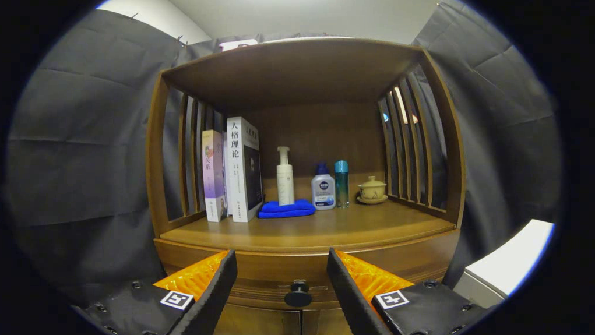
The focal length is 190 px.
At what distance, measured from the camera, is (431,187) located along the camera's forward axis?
0.334 m

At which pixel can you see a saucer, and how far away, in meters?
(372, 201), 0.480 meters

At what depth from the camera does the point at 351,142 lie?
0.590m

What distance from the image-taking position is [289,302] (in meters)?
0.198

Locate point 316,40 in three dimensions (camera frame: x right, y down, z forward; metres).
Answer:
(0.040, -0.267, 0.273)

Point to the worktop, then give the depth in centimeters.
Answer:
(316, 231), 31.8 centimeters

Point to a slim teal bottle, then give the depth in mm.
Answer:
[341, 184], 495 mm

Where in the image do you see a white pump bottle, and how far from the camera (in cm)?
(285,178), 49.2 cm

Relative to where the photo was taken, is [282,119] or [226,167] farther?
[282,119]

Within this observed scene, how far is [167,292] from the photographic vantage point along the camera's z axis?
0.185ft

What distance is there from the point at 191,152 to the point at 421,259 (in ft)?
1.770

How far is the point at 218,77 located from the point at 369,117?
0.476 meters

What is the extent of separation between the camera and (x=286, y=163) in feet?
1.668

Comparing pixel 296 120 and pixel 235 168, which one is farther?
pixel 296 120

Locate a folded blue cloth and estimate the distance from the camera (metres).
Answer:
(286, 208), 0.431 metres

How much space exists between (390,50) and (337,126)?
34.3cm

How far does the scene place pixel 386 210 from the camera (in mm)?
414

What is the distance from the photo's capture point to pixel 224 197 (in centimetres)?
42.9

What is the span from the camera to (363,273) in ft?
0.336

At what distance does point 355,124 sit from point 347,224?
1.280 feet

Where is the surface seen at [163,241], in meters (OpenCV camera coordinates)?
(-0.238, 0.149, 0.253)

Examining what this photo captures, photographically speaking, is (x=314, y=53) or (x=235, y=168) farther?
(x=235, y=168)

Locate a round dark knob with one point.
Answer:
(299, 295)
